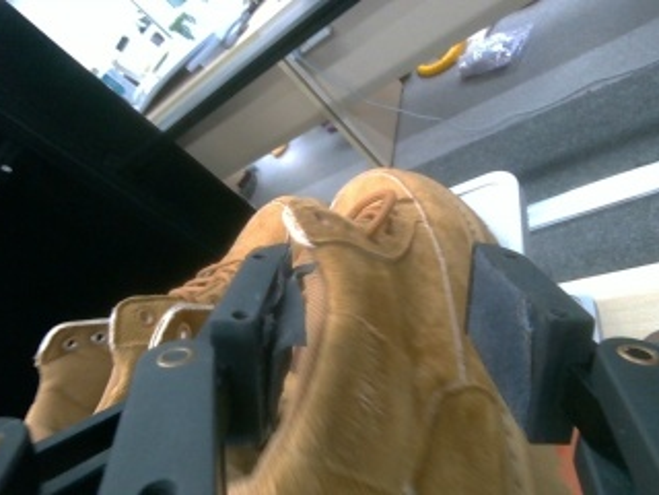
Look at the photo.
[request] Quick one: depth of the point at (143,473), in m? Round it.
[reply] 0.05
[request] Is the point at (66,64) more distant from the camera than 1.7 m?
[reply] no
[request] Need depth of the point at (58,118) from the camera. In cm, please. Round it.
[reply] 122
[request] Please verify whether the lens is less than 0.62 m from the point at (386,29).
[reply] no
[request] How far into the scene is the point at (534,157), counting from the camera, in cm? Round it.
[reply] 137
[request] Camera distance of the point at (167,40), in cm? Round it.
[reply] 192
